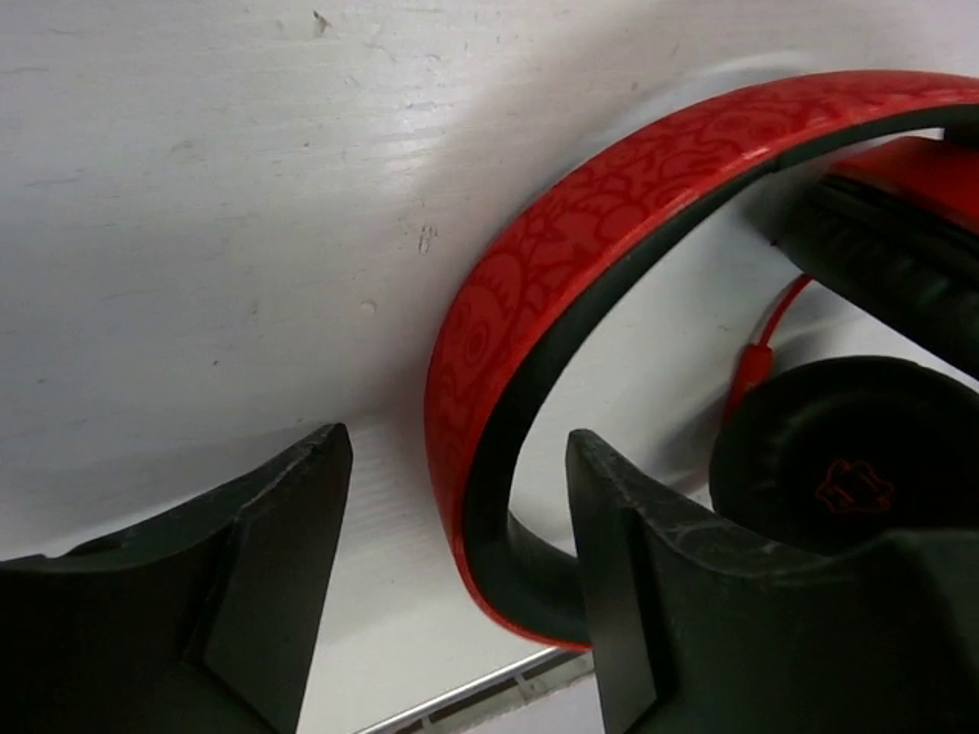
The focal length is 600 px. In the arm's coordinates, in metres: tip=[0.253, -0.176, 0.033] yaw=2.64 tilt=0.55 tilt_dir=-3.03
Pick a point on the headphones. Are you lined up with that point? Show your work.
Headphones: pixel (845, 450)
Spot straight below the gripper: (456, 440)
Gap right in the picture ≈ 0.112 m
Gap up in the picture ≈ -0.021 m
Picture right, in the arm's axes = (cos(yaw), sin(yaw)) = (cos(2.64), sin(2.64)) = (-0.877, 0.481)
Picture up, in the arm's axes = (-sin(yaw), cos(yaw)) = (-0.481, -0.877)
Move = gap right × picture right + gap up × picture up = 0.112 × (-0.877, 0.481) + (-0.021) × (-0.481, -0.877) = (-0.088, 0.072) m
Goal = tip + move = (0.253, -0.176) + (-0.088, 0.072) = (0.165, -0.104) m
Distance to move = √((-0.088)² + 0.072²) = 0.114 m
Lined up (within 0.02 m)? 0.114 ≥ 0.02, so no
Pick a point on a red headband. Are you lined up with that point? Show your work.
Red headband: pixel (575, 251)
Spot straight below the gripper: (456, 440)
Gap right in the picture ≈ 0.018 m
Gap up in the picture ≈ 0.052 m
Picture right, in the arm's axes = (cos(yaw), sin(yaw)) = (cos(2.64), sin(2.64)) = (-0.877, 0.481)
Picture up, in the arm's axes = (-sin(yaw), cos(yaw)) = (-0.481, -0.877)
Move = gap right × picture right + gap up × picture up = 0.018 × (-0.877, 0.481) + 0.052 × (-0.481, -0.877) = (-0.041, -0.037) m
Goal = tip + move = (0.253, -0.176) + (-0.041, -0.037) = (0.212, -0.213) m
Distance to move = √((-0.041)² + (-0.037)²) = 0.055 m
Lined up (within 0.02 m)? 0.055 ≥ 0.02, so no
